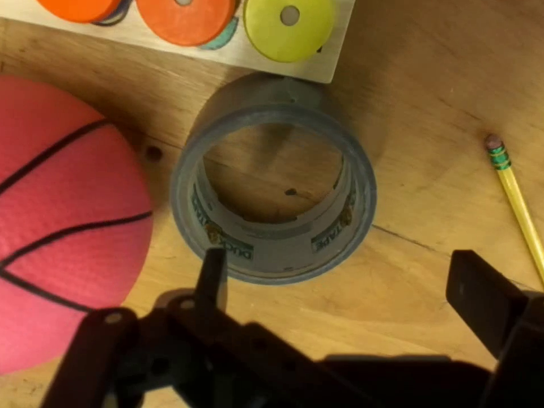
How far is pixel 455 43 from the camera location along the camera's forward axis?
19.3 cm

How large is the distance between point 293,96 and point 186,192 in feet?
0.201

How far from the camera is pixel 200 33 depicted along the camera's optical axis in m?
0.160

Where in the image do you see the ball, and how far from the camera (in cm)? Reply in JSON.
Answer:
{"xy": [26, 169], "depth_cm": 14.5}

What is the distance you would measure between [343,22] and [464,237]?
0.148 m

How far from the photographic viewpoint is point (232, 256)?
205 millimetres

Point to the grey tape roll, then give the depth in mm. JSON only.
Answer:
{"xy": [273, 249], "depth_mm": 219}

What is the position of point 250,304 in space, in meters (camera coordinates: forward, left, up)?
(0.278, 0.014, -0.067)

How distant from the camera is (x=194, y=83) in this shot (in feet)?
0.663

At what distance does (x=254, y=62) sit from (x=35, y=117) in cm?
9.2

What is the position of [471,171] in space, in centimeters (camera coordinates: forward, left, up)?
(22.7, -10.7, 1.8)

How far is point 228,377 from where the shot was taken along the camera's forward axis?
0.093 m

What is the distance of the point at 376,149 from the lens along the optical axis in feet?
0.723

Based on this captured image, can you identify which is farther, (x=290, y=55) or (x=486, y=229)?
(x=486, y=229)

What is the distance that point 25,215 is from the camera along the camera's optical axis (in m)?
0.144

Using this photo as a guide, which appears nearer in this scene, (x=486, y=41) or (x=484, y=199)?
(x=486, y=41)

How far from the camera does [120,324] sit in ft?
0.340

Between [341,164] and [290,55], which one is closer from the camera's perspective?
[290,55]

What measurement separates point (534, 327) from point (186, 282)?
20.5cm
